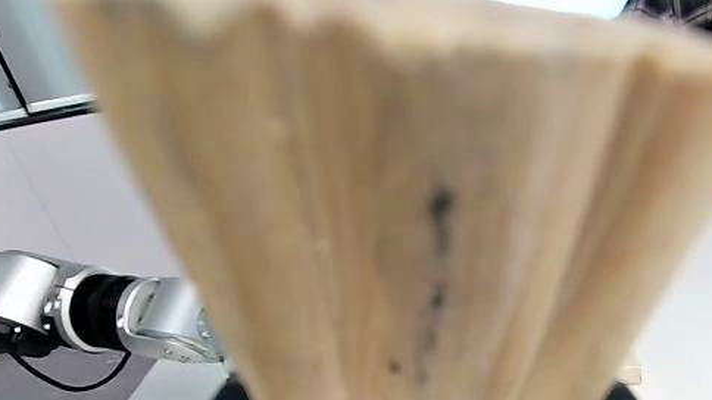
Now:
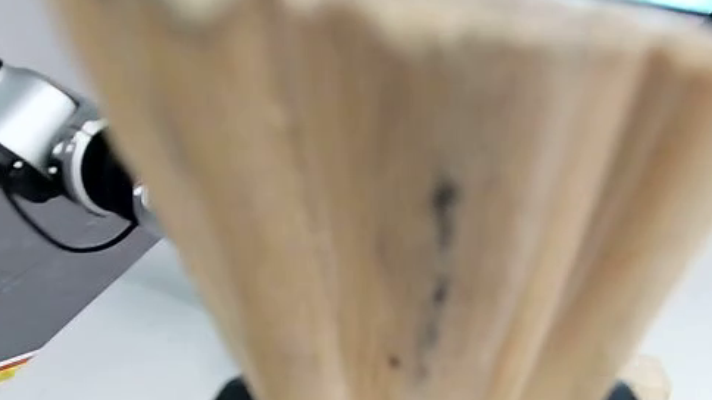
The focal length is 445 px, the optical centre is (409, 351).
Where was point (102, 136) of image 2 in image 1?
[82, 287]
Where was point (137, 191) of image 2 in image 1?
[120, 323]
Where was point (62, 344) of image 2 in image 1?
out of view
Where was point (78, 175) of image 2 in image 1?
[69, 325]
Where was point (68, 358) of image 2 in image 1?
out of view
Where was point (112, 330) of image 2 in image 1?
out of view
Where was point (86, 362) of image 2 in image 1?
out of view
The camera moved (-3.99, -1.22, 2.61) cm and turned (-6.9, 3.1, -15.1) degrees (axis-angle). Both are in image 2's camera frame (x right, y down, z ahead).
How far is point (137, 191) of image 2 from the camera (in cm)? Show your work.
In image 1: (120, 323)
Lens distortion: small
With the camera's turn undone = (120, 323) rotated by (6.9, -3.1, 15.1) degrees = (102, 184)
Disparity in x = 102 - 137 = -35 px
Pixels from centre = 102 - 409 = -307 px
Depth = (focal length · move right - pixels from centre · move ahead) / disparity = (445 · (-3.99) - (-307) · 2.61) / (-35) = (-1775.55 - (-801.27)) / (-35) = -974.28 / (-35) = 27.8 cm
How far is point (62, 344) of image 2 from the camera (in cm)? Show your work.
In image 1: out of view, so can't triangulate
Estimated depth ≈ 34.4 cm
